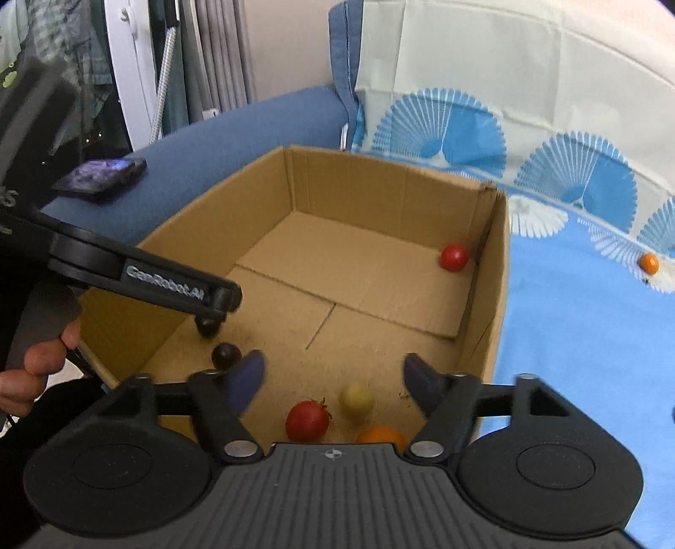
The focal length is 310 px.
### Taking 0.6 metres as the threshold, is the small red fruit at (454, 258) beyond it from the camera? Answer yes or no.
No.

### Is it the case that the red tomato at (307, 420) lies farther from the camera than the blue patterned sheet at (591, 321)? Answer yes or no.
No.

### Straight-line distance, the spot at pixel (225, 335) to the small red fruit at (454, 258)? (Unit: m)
0.263 metres.

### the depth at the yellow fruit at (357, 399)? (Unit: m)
0.228 metres.

